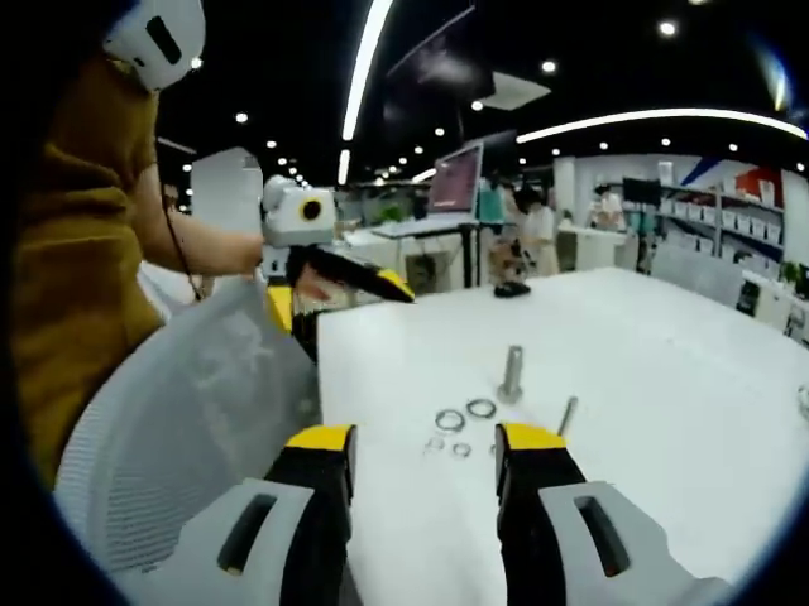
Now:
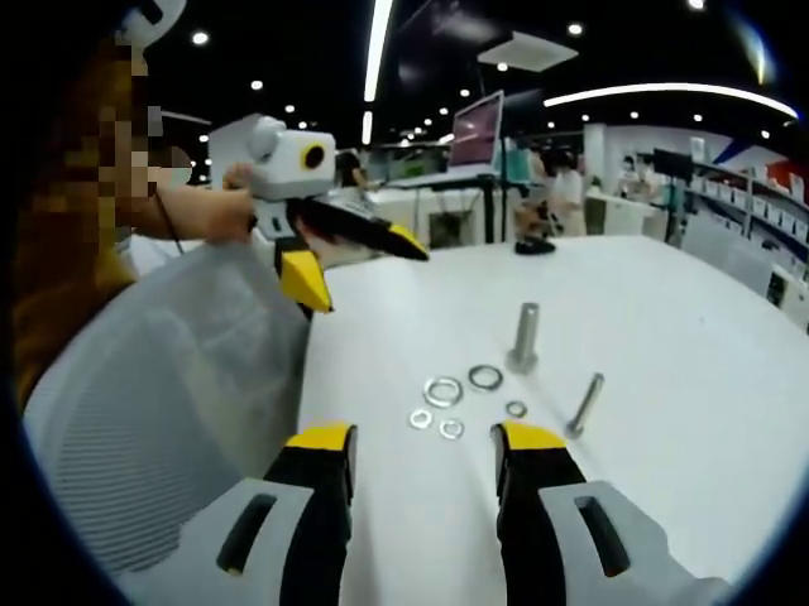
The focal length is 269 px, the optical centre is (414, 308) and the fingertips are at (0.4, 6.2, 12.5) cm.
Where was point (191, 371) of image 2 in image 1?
[214, 407]
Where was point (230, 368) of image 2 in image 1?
[248, 402]
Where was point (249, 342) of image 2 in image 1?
[262, 378]
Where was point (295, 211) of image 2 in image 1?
[300, 257]
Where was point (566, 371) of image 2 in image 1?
[550, 399]
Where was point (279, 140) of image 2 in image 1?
[286, 195]
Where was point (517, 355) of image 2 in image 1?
[506, 389]
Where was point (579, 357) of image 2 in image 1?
[559, 387]
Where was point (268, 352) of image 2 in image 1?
[278, 388]
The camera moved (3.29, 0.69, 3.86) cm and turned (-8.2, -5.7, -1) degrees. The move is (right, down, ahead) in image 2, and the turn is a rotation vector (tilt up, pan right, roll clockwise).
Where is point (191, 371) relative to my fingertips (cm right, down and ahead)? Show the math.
Same point in image 1: (214, 407)
Lens distortion: too large to triangulate
Estimated depth ≈ 17.0 cm
Right of the camera ≈ -19.7 cm
Down from the camera ≈ 5.6 cm
Offset = (right, down, depth) - fingertips = (-19.7, 5.6, 17.0) - (0.4, 6.2, 12.5) = (-20.1, -0.6, 4.5) cm
Between the fingers? no
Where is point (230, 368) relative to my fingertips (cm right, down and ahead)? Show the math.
Same point in image 1: (248, 402)
Lens distortion: too large to triangulate
Estimated depth ≈ 21.8 cm
Right of the camera ≈ -18.5 cm
Down from the camera ≈ 6.0 cm
Offset = (right, down, depth) - fingertips = (-18.5, 6.0, 21.8) - (0.4, 6.2, 12.5) = (-18.9, -0.2, 9.3) cm
Between the fingers? no
